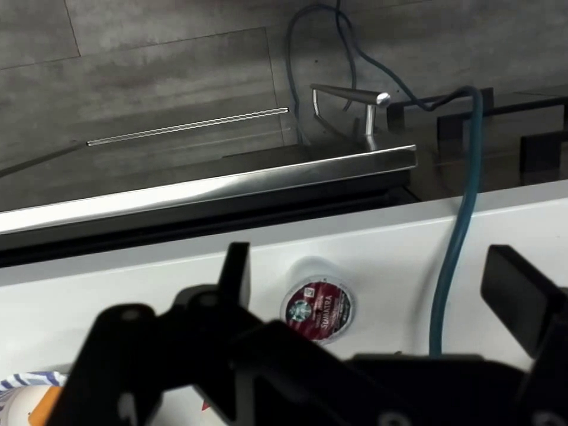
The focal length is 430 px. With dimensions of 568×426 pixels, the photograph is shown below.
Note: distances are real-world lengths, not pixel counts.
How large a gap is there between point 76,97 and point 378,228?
1.078 m

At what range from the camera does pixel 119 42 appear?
42.87 inches

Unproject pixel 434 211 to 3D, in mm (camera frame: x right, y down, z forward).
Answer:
(107, -1, 308)

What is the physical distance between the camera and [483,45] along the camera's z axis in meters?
1.061

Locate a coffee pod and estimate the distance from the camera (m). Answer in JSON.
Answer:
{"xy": [317, 309], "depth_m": 0.296}

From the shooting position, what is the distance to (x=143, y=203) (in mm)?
354

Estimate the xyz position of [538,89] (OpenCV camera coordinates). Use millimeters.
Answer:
(595, -290, 1017)

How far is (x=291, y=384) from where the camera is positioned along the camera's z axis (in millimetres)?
80

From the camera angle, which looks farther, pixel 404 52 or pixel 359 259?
pixel 404 52

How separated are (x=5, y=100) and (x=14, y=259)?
0.983 metres

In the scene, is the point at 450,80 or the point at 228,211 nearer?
the point at 228,211

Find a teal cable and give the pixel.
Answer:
(455, 260)

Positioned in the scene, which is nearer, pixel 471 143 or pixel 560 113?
pixel 471 143

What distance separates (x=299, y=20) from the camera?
1061 mm

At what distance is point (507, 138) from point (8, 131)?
120.0 cm

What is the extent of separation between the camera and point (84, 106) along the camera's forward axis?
114.1 centimetres

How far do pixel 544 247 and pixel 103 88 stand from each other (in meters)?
1.102

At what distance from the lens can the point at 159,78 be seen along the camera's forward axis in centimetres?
111.3

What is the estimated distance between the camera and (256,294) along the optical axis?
31.0 cm
